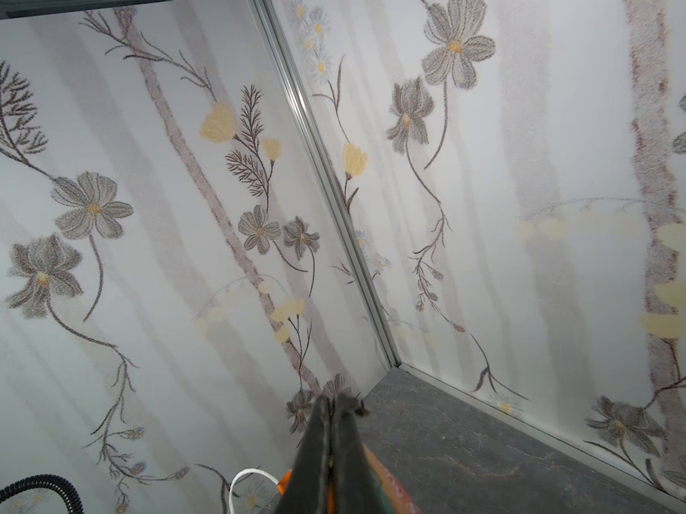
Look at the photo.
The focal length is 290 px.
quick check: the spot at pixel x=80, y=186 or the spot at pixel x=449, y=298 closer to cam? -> the spot at pixel x=80, y=186
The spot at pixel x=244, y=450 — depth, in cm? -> 66.4cm
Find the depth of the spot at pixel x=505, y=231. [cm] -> 48.3cm
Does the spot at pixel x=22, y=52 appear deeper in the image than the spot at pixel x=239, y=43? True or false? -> false
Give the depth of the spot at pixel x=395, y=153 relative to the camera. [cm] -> 56.1cm
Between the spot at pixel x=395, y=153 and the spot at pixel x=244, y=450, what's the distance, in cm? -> 69.0cm
